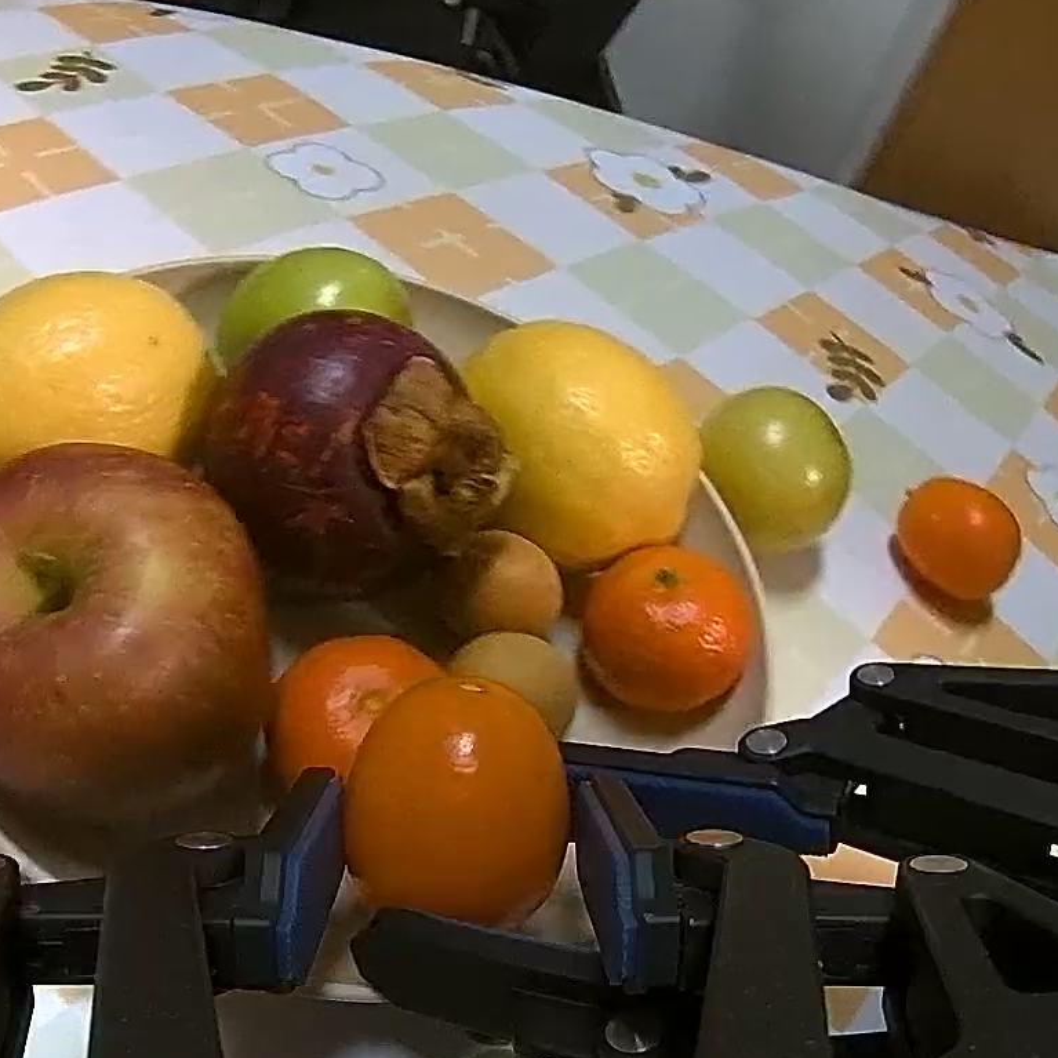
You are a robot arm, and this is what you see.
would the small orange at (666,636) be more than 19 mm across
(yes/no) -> yes
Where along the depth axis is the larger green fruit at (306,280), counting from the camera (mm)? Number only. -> 236
